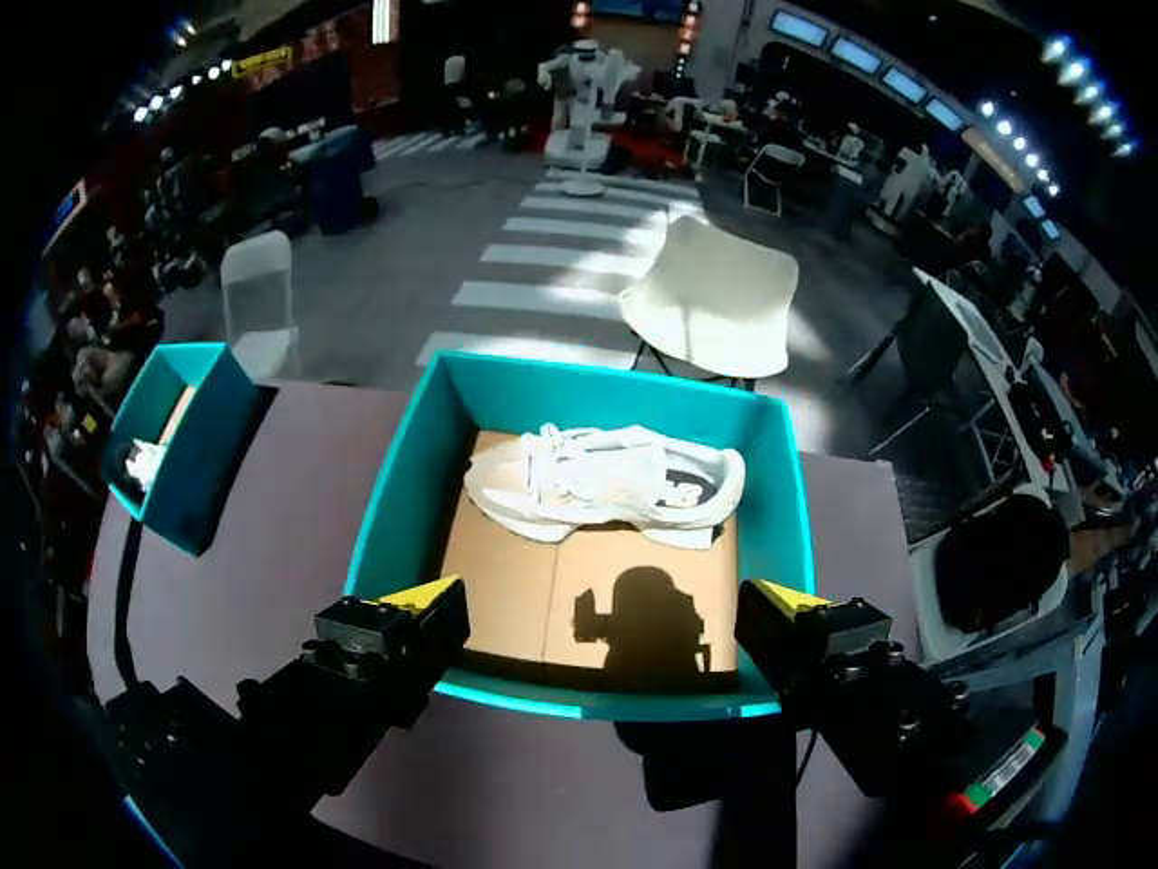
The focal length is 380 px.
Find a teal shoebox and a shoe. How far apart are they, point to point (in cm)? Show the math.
Teal shoebox: at (467, 393), depth: about 40.8 cm
Shoe: at (545, 484), depth: about 35.4 cm
Offset across the image: about 13.7 cm
Depth offset = 40.8 - 35.4 = 5.4 cm
Straight-line distance = sqrt(offset across the image^2 + depth offset^2) = sqrt(13.7^2 + 5.4^2) = 14.7 cm
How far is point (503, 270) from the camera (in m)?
1.95
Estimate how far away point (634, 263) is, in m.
2.10
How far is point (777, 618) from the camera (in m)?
0.09
